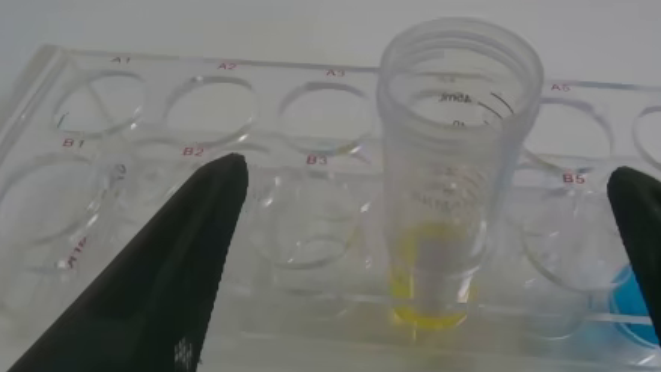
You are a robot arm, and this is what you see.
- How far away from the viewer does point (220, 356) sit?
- About 18.5 cm
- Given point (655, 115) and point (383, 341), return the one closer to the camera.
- Point (383, 341)
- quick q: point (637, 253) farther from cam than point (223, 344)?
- No
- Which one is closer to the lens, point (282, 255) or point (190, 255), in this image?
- Point (190, 255)
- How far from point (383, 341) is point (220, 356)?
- About 6.0 cm
